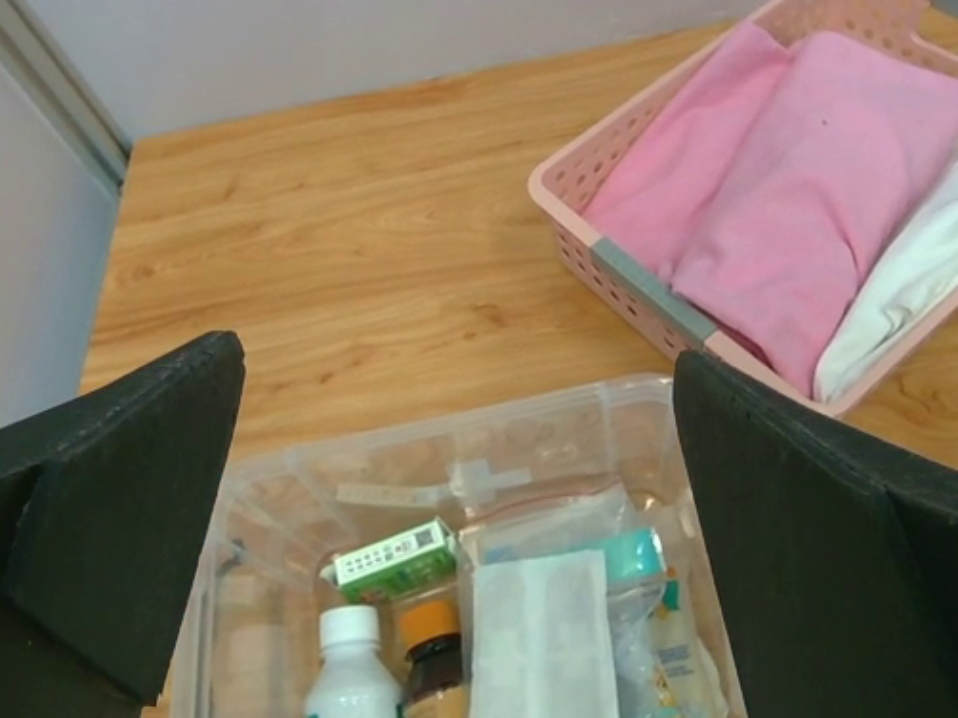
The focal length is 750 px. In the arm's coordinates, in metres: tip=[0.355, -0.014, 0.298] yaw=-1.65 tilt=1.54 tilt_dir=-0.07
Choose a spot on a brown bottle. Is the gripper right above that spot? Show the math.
Brown bottle: pixel (436, 627)
Where the gripper would land: (552, 624)
Offset right in the image ≈ -0.055 m
Offset up in the image ≈ 0.004 m
Image right, in the arm's axes = (cos(yaw), sin(yaw)) = (cos(-1.65), sin(-1.65)) = (-0.079, -0.997)
Image up, in the arm's axes = (-sin(yaw), cos(yaw)) = (0.997, -0.079)
Move = offset right × image right + offset up × image up = -0.055 × (-0.079, -0.997) + 0.004 × (0.997, -0.079) = (0.008, 0.055) m
Goal = tip + move = (0.355, -0.014) + (0.008, 0.055) = (0.363, 0.041) m
Distance to move = √(0.008² + 0.055²) = 0.056 m
Lined up (within 0.02 m)? 0.056 ≥ 0.02, so no
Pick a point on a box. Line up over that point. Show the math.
Box: pixel (308, 503)
Where the gripper would land: (552, 624)
Offset right in the image ≈ -0.110 m
Offset up in the image ≈ 0.049 m
Image right, in the arm's axes = (cos(yaw), sin(yaw)) = (cos(-1.65), sin(-1.65)) = (-0.079, -0.997)
Image up, in the arm's axes = (-sin(yaw), cos(yaw)) = (0.997, -0.079)
Move = offset right × image right + offset up × image up = -0.110 × (-0.079, -0.997) + 0.049 × (0.997, -0.079) = (0.058, 0.106) m
Goal = tip + move = (0.355, -0.014) + (0.058, 0.106) = (0.413, 0.092) m
Distance to move = √(0.058² + 0.106²) = 0.121 m
Lined up to begin with (within 0.02 m)? 0.121 ≥ 0.02, so no
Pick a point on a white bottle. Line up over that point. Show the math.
White bottle: pixel (355, 688)
Where the gripper would land: (552, 624)
Offset right in the image ≈ -0.090 m
Offset up in the image ≈ -0.023 m
Image right, in the arm's axes = (cos(yaw), sin(yaw)) = (cos(-1.65), sin(-1.65)) = (-0.079, -0.997)
Image up, in the arm's axes = (-sin(yaw), cos(yaw)) = (0.997, -0.079)
Move = offset right × image right + offset up × image up = -0.090 × (-0.079, -0.997) + (-0.023) × (0.997, -0.079) = (-0.016, 0.092) m
Goal = tip + move = (0.355, -0.014) + (-0.016, 0.092) = (0.339, 0.078) m
Distance to move = √((-0.016)² + 0.092²) = 0.093 m
Lined up to begin with (within 0.02 m)? 0.093 ≥ 0.02, so no
